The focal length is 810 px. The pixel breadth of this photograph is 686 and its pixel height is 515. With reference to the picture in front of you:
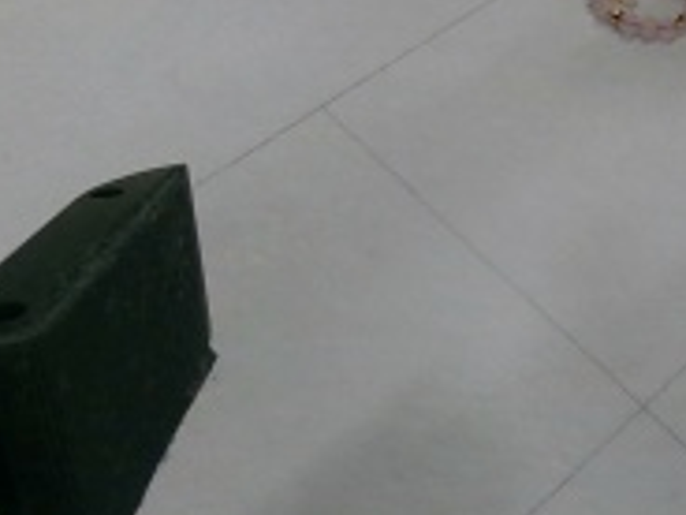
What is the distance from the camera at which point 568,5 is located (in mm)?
191

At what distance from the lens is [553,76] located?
179mm

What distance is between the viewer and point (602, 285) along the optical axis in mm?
150

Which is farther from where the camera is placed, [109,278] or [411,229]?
[411,229]

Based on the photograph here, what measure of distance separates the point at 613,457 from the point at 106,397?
8.5cm

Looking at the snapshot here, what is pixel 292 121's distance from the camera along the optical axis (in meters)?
0.177

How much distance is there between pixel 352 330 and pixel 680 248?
0.066 m

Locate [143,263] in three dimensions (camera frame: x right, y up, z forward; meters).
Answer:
(-0.022, -0.001, 0.096)

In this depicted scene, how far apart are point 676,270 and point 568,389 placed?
3.4 centimetres

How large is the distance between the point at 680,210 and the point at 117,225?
4.45 inches

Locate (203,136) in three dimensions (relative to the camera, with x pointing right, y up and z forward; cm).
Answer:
(-2.9, 2.5, 17.6)

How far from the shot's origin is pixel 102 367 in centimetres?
8.7

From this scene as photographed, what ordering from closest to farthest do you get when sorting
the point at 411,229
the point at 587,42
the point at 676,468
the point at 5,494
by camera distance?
the point at 5,494, the point at 676,468, the point at 411,229, the point at 587,42

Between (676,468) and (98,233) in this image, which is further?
(676,468)

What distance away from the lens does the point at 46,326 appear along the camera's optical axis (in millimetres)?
78

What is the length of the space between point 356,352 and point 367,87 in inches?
2.54

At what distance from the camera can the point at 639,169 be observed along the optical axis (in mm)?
164

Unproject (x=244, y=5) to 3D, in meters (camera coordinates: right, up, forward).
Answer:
(-0.022, 0.059, 0.197)

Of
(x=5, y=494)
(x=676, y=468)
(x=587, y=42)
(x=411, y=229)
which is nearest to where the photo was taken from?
(x=5, y=494)

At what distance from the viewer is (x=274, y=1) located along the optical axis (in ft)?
0.646

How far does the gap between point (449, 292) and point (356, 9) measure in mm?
79

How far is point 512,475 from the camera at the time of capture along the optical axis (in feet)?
0.432
